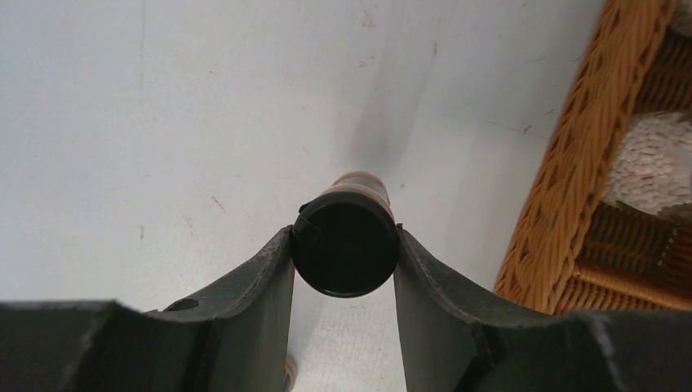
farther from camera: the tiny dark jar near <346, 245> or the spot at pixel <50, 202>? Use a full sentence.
Ranking the tiny dark jar near <346, 245> and the spot at pixel <50, 202> by depth, the farther comes out as the spot at pixel <50, 202>.
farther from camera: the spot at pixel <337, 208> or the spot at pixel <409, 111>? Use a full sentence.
Ranking the spot at pixel <337, 208> and the spot at pixel <409, 111> by depth, the farther comes out as the spot at pixel <409, 111>.
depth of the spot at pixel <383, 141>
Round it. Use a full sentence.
Looking through the camera, the spot at pixel <383, 141> is about 0.26 metres away.
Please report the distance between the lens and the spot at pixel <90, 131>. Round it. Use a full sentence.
The distance from the camera to the spot at pixel <90, 131> is 0.27 metres.
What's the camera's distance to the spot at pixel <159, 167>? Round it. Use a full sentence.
The distance from the camera to the spot at pixel <159, 167> is 0.27 metres.
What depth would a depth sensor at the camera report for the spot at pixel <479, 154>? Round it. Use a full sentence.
Along the camera's viewing axis, the spot at pixel <479, 154> is 0.26 metres out.
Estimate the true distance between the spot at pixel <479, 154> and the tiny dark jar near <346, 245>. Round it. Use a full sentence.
A string stretched from the spot at pixel <479, 154> to the tiny dark jar near <346, 245> would measure 0.17 metres.
